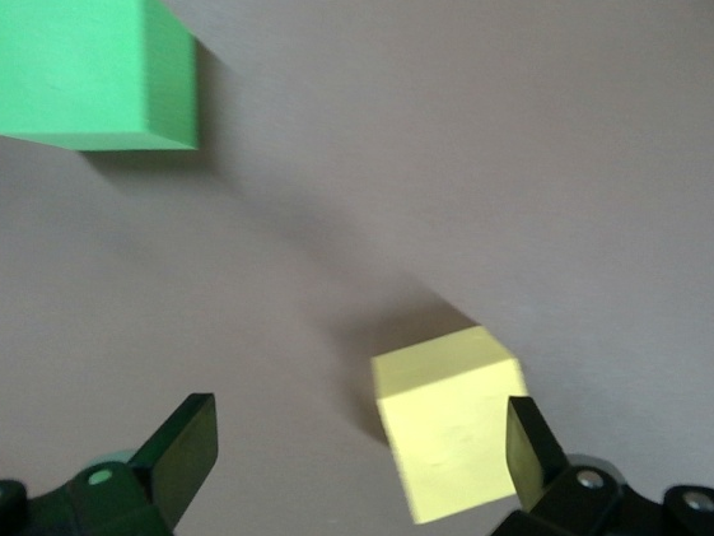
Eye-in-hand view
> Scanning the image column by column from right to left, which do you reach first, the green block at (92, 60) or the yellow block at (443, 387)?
the yellow block
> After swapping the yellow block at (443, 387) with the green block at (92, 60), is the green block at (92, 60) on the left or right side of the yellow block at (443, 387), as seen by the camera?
right
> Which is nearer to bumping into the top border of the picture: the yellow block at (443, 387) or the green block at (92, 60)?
the green block
